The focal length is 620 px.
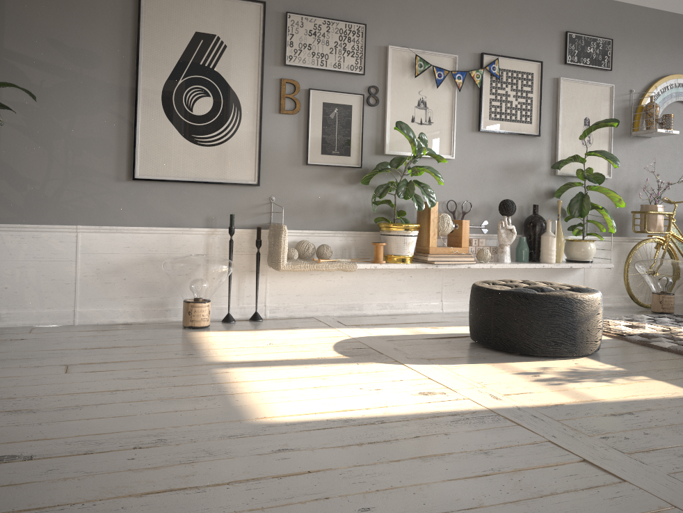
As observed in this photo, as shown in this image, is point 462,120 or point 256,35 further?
point 462,120

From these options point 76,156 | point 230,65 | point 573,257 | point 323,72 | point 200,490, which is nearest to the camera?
point 200,490

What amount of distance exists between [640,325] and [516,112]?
72.0 inches

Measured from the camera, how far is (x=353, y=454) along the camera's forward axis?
189 centimetres

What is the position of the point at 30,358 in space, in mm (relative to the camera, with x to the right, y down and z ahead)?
(-1446, 473, 2903)

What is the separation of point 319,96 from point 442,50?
1081mm

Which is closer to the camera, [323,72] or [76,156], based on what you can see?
[76,156]

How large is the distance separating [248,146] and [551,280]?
273 cm

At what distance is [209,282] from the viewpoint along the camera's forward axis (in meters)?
3.65

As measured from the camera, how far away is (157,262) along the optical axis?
3.92 meters

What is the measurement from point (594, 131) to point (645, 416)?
337cm

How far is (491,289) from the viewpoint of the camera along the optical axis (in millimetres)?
3392

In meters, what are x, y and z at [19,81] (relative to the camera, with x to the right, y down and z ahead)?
(-1.89, -1.02, 3.55)

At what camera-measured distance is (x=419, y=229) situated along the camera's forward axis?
14.7 feet

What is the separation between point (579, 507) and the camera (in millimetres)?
1604

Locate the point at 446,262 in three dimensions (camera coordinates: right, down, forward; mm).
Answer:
(733, 42, 4325)

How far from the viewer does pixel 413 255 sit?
4295 millimetres

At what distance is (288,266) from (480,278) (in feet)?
5.55

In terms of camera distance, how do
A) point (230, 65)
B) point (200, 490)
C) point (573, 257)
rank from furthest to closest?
point (573, 257) > point (230, 65) > point (200, 490)

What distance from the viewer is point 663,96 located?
5358mm

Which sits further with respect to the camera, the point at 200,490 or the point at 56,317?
the point at 56,317

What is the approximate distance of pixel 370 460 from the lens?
1.85 m

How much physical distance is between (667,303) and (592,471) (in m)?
3.61
